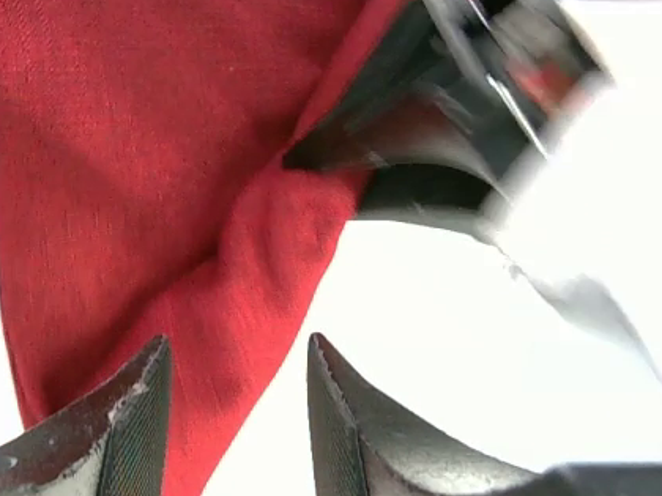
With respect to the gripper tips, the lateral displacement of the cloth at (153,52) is 28 mm to the left.
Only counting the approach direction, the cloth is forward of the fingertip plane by 111 mm.
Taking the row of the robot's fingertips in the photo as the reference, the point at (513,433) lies below it.
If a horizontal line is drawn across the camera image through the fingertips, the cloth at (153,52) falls above it.
